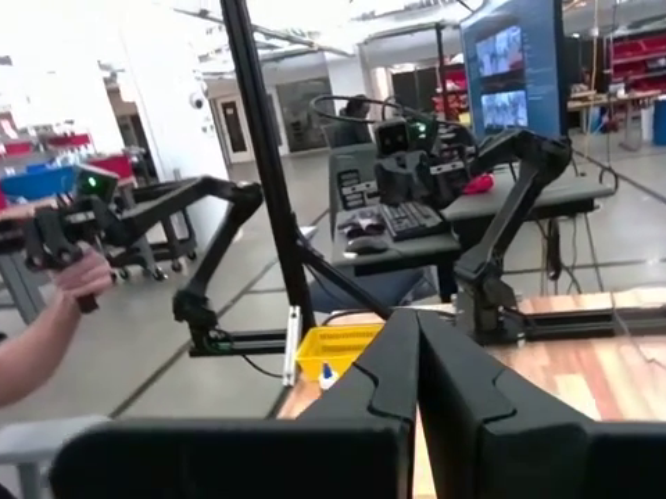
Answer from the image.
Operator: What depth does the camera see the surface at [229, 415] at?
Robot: 2.208 meters
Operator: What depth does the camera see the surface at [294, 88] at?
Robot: 5.088 meters
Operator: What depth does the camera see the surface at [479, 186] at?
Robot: 1.416 meters
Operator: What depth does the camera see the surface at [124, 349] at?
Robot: 3.103 meters
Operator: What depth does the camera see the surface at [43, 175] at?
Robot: 3.126 meters
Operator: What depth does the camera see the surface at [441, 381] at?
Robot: 0.076 meters
